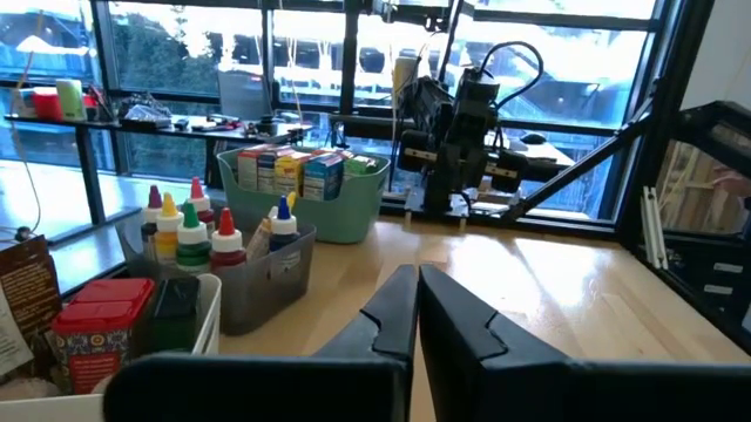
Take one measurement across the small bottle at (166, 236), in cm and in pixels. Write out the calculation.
Actual size ≈ 6.9 cm
Endpoints: (162, 264), (173, 201)
Size in the image = √((173 - 162)² + (264 - 201)²) = 64 px
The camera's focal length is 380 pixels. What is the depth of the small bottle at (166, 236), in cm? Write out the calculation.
Depth = focal length × actual size / size in the image = 380 × 6.9 / 64 = 41.0 cm
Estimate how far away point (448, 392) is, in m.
0.073
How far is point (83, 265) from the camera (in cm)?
214.0
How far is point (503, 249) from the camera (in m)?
0.647
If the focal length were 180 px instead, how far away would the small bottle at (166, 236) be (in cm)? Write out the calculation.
Depth = focal length × actual size / size in the image = 180 × 6.9 / 64 = 19.4 cm
